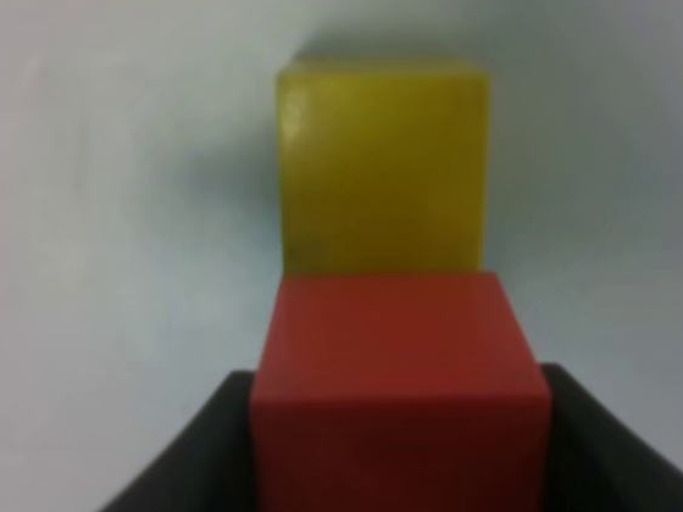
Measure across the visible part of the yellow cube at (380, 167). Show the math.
Real span ≈ 4.0 cm
Endpoints: (279, 167), (487, 167)
Span in the image = 487 − 279 = 208 px
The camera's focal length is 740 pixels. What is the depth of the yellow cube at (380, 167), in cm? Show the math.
Distance from the camera = focal length × real span / span in the image = 740 × 4.0 / 208 = 14.2 cm
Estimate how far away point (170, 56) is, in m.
0.17
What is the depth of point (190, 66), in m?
0.18
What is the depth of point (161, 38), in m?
0.17
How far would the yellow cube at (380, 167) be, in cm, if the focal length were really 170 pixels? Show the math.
Distance from the camera = focal length × real span / span in the image = 170 × 4.0 / 208 = 3.3 cm
